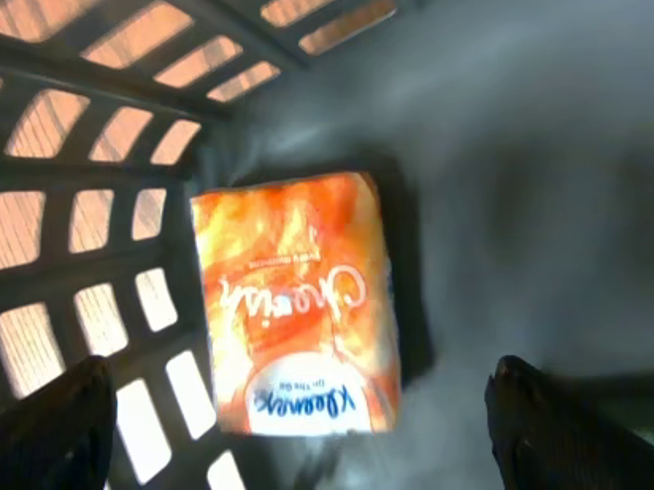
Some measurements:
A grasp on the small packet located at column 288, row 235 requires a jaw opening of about 0.054 m.
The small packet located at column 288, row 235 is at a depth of 0.146 m.
